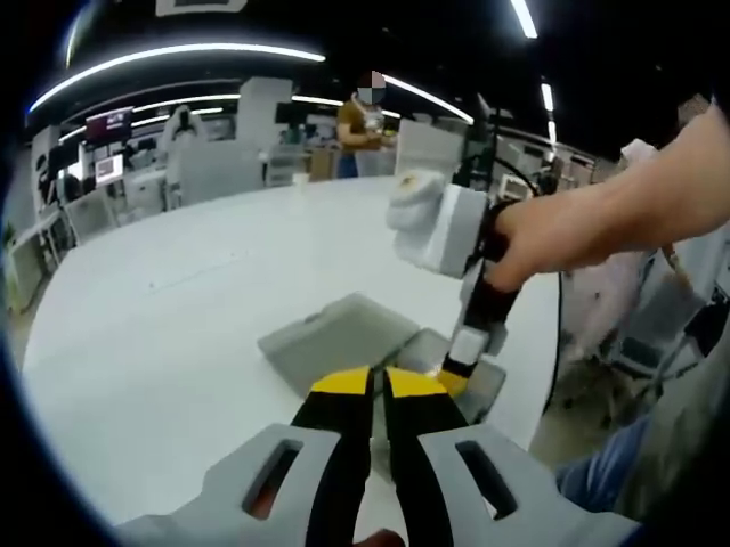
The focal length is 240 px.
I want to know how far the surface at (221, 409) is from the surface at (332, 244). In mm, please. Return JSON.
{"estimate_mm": 432}

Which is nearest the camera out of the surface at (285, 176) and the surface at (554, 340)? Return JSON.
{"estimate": "surface at (554, 340)"}

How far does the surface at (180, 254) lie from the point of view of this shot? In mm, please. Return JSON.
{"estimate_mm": 443}

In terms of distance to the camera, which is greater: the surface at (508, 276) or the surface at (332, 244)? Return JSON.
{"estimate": "surface at (332, 244)"}

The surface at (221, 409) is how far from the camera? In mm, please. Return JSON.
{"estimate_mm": 187}

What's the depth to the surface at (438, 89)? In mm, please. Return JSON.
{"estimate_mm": 3893}

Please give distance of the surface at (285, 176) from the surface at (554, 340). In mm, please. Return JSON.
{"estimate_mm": 3155}

